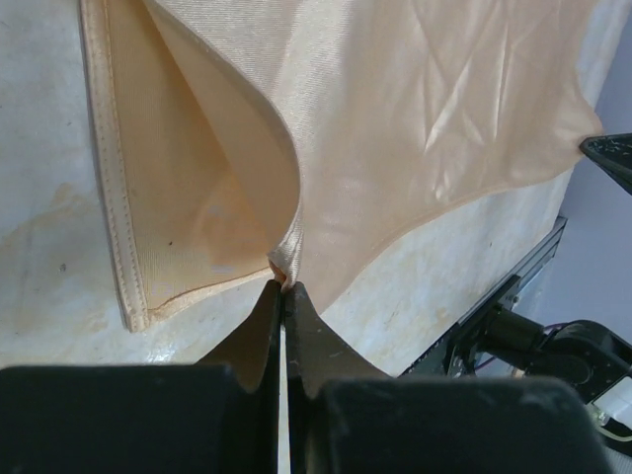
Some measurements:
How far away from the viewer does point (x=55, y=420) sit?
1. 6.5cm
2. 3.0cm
2
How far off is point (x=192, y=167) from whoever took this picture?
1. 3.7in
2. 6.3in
2
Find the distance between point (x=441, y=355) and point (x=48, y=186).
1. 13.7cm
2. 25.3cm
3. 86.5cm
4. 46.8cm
4
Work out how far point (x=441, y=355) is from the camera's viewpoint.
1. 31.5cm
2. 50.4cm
2
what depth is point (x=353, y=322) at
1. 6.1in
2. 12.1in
2
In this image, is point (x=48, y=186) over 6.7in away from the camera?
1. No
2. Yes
1
